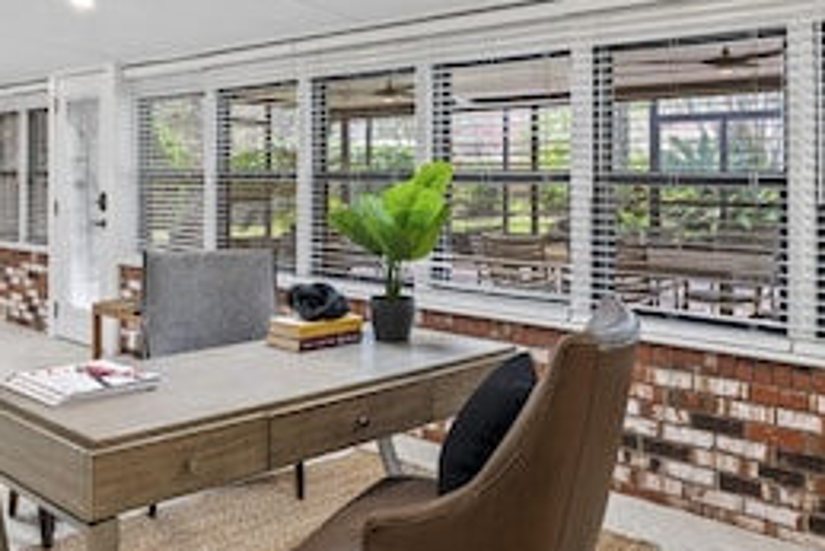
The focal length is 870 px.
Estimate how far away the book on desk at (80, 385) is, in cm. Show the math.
Edges: (17, 394), (153, 371)
True size ≈ 33.7 cm
Size in the image = √((153 − 17)² + (394 − 371)²) = 138 px
Distance from the camera = focal length × true size / size in the image = 870 × 33.7 / 138 = 212.5 cm
